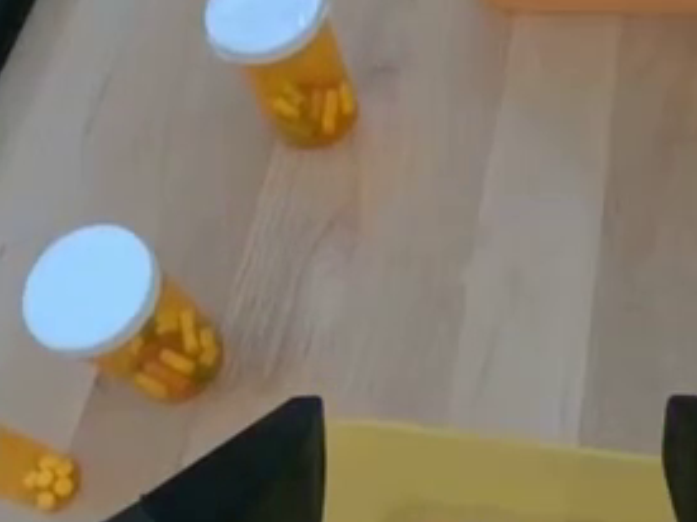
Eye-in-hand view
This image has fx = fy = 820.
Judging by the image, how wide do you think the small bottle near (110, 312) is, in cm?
4.1

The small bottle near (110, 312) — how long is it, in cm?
7.3

